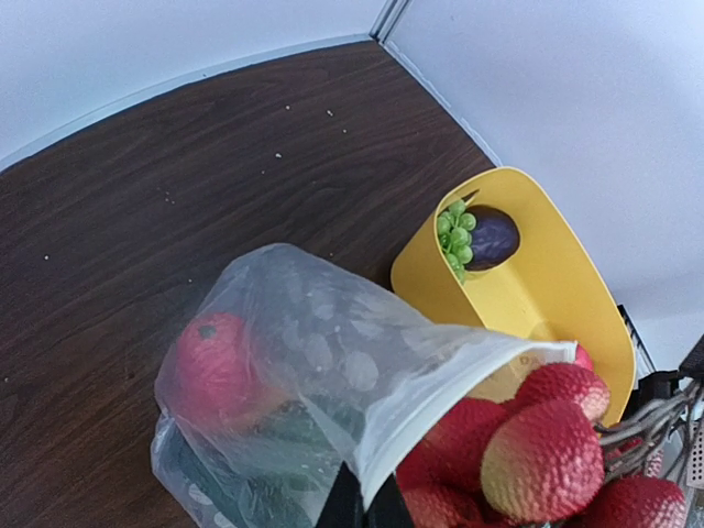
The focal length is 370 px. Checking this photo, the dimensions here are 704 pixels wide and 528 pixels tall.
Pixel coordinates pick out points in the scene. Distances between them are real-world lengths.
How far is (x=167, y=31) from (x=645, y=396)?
0.774 meters

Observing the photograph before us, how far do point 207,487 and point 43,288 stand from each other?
23.6cm

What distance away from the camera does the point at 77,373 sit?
0.250m

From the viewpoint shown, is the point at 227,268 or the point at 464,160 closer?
the point at 227,268

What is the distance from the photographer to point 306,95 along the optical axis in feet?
1.530

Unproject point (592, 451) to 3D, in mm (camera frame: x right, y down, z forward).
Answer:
(68, 52, 86)

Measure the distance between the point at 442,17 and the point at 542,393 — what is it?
650 millimetres

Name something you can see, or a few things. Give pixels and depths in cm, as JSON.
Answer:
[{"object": "red toy fruit", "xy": [215, 369], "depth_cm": 23.3}]

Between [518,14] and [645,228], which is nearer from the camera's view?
[518,14]

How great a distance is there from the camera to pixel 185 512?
0.247m

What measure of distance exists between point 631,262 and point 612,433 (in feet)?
1.890

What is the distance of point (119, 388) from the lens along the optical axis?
26.3 centimetres

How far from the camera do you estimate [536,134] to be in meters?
0.542

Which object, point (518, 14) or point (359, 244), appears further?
point (518, 14)

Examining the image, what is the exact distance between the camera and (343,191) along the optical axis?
0.429 m

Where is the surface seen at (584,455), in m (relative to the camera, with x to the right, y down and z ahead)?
(0.064, 0.052, 0.084)

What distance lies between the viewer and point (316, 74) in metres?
0.491

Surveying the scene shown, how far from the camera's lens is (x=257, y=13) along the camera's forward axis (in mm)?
406
